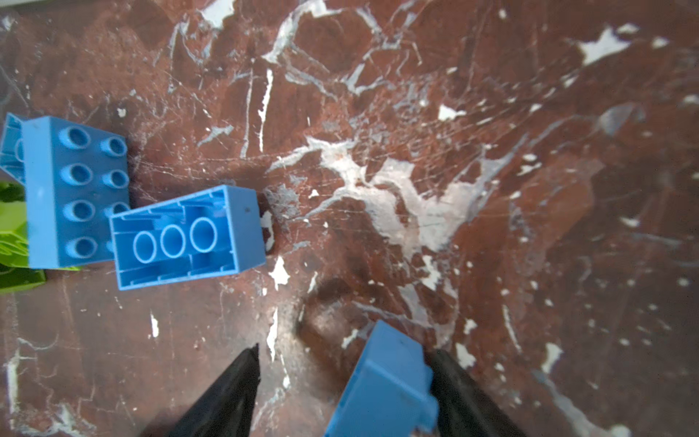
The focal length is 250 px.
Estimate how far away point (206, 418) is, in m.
0.062
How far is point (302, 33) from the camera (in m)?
0.109
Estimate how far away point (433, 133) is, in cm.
9.5
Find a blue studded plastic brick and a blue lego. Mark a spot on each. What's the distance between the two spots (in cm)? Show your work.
Blue studded plastic brick: at (190, 237), depth ≈ 9.9 cm
Blue lego: at (76, 178), depth ≈ 11.5 cm
Offset in the image plane ≈ 6.8 cm
Depth offset = 11.5 - 9.9 = 1.6 cm
Straight-line distance = √(offset in the image plane² + depth offset²) = √(6.8² + 1.6²) = 7.0 cm
